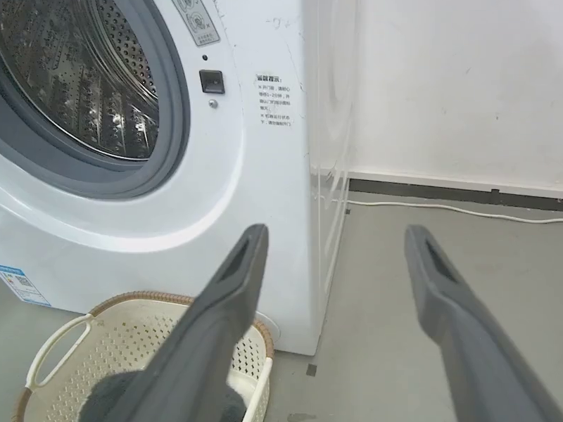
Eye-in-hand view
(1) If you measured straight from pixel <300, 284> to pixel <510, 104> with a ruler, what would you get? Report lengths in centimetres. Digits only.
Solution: 65.0
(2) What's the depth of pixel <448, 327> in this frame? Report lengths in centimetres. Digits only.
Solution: 7.5
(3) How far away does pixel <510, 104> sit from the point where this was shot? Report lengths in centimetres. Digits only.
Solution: 71.8
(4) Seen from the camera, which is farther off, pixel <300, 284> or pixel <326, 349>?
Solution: pixel <326, 349>
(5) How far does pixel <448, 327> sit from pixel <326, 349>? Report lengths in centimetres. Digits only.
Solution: 59.3
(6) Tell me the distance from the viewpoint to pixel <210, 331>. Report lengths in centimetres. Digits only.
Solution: 7.4
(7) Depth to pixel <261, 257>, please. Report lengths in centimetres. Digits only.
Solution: 10.0
